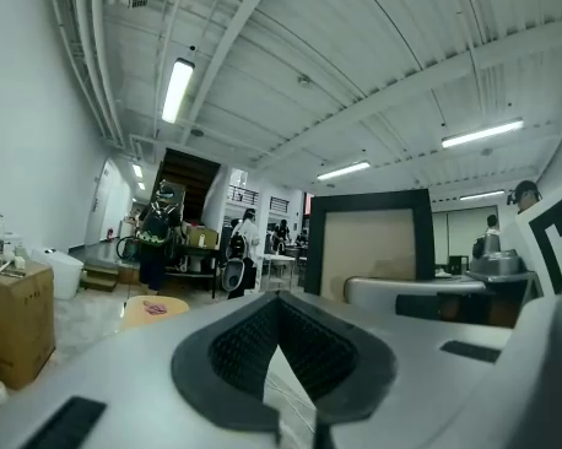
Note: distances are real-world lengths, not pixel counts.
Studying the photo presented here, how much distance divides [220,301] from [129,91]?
3.536m

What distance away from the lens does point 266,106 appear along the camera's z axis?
7.236ft

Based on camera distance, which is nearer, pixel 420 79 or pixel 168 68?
pixel 420 79

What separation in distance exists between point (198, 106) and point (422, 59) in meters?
2.653

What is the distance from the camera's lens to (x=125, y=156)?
3.552 m

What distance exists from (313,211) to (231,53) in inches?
84.33

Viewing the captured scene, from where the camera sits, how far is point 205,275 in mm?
3076

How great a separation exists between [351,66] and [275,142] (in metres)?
1.920

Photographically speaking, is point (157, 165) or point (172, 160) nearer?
point (172, 160)

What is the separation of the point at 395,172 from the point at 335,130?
2.334m

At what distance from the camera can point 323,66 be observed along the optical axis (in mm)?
1490

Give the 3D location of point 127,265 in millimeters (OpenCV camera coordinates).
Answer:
(-2662, 784, 2662)

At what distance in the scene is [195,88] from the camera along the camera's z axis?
6.128ft

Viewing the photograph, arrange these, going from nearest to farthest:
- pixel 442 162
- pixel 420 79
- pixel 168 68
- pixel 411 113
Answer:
pixel 420 79
pixel 168 68
pixel 411 113
pixel 442 162

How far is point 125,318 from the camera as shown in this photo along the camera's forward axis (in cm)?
92.6

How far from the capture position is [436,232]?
5.368 m

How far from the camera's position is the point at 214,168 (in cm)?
410.6

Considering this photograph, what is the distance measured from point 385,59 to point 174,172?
170.86 inches

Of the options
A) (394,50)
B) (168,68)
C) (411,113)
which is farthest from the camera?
(411,113)

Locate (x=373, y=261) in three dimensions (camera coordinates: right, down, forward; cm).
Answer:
(8.2, 3.4, 15.7)

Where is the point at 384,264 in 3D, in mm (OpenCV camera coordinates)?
(90, 36, 152)

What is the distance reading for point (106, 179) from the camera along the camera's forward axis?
11.086 feet

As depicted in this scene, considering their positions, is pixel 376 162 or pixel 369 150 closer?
pixel 369 150
